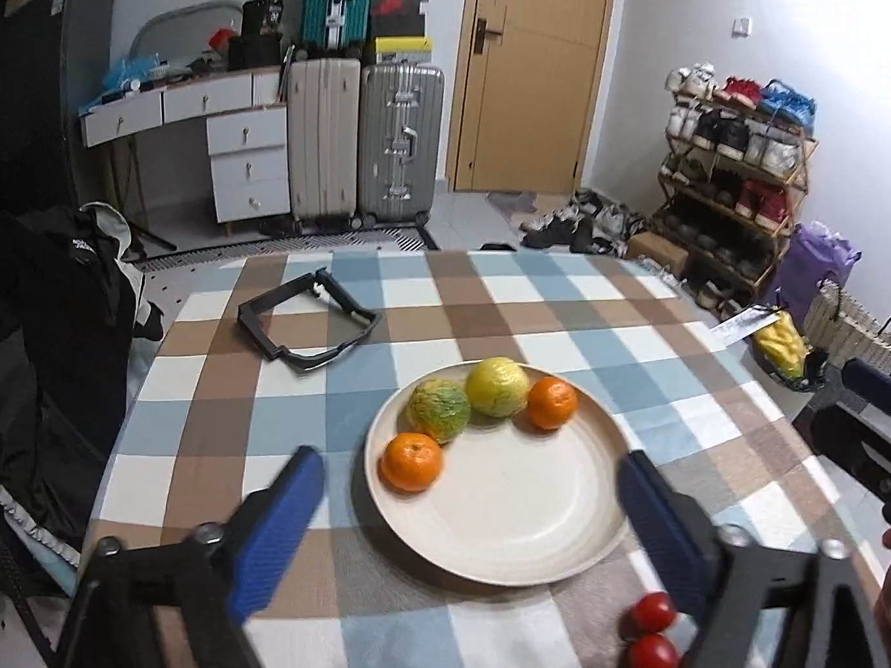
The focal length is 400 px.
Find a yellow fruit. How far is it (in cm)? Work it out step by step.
Pixel: (498, 385)
Edge pixels: (465, 379), (527, 398)
Size in pixels = √((527 - 465)² + (398 - 379)²) = 65 px
Physical size ≈ 5.8 cm
Distance from the camera = focal length · physical size / size in pixels = 400 · 5.8 / 65 = 35.7 cm
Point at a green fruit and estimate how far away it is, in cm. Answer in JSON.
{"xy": [438, 410], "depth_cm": 32.1}
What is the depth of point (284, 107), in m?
1.471
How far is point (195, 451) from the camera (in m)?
0.294
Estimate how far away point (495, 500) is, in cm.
30.8
